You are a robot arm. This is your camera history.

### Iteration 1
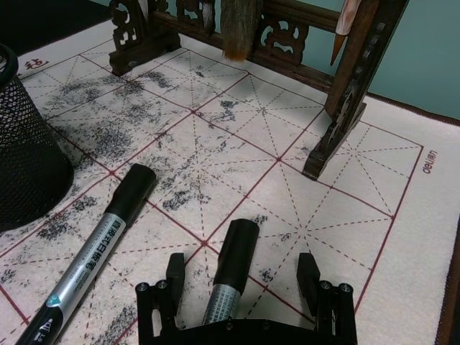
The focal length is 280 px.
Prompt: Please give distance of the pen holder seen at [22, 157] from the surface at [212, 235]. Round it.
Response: 0.13 m

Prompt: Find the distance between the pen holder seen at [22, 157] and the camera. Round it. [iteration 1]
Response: 0.17 m

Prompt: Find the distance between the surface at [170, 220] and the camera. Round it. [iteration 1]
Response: 0.20 m


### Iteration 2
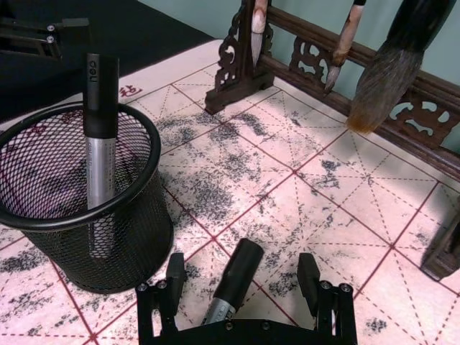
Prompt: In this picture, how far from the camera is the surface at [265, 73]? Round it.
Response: 0.34 m


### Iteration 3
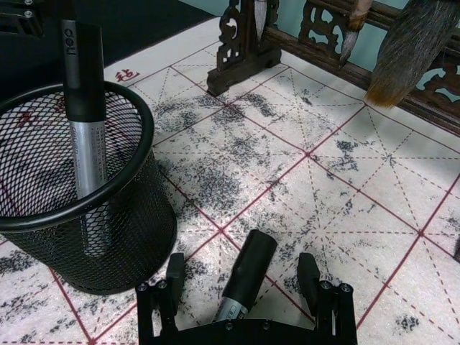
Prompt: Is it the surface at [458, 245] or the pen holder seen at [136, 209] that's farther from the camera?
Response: the surface at [458, 245]

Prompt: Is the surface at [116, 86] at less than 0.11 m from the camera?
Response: no

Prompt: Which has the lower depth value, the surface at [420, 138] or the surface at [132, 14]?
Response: the surface at [420, 138]

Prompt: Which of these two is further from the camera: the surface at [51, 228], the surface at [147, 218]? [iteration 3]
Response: the surface at [147, 218]

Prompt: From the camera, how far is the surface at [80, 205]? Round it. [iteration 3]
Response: 0.10 m

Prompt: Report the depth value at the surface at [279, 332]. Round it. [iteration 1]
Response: 0.10 m

